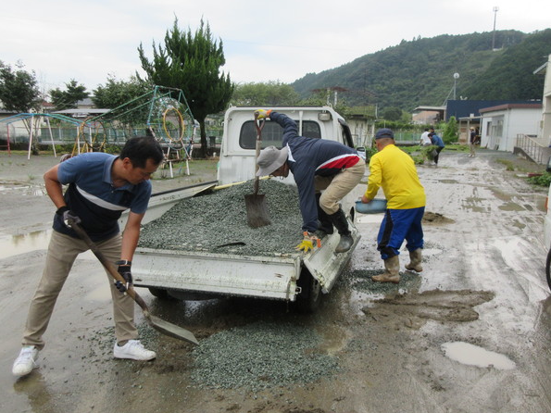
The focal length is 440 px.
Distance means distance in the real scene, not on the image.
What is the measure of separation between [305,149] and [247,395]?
2.28 m

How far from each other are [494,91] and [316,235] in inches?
2573

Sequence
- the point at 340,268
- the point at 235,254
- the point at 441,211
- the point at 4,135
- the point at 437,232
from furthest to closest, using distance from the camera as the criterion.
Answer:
the point at 4,135 > the point at 441,211 > the point at 437,232 > the point at 340,268 > the point at 235,254

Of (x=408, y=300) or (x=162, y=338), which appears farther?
(x=408, y=300)

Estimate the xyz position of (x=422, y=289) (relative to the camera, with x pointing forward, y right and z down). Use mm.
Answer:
(4986, 1675, 942)

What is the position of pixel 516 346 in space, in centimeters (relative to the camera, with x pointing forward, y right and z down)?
(363, 201, 117)

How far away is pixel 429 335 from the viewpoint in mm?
3861

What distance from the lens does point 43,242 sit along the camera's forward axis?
714 centimetres

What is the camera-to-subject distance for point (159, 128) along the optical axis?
1693 centimetres

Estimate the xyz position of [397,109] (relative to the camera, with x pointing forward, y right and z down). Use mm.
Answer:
(70709, 19658, -15553)

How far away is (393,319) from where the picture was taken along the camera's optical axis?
13.8 feet

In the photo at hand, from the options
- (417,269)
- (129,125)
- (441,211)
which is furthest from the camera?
(129,125)

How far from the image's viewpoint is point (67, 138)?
29263mm

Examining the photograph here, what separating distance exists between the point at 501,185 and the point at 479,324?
37.6ft

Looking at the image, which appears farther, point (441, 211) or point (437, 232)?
point (441, 211)

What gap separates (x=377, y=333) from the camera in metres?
3.88

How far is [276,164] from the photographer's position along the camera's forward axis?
426 cm

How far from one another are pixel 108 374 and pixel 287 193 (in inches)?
119

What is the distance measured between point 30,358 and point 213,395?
4.61 feet

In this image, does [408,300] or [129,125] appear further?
[129,125]

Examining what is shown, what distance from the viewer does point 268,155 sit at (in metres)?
4.23

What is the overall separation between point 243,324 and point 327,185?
1744 millimetres

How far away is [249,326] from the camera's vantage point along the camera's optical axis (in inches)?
155
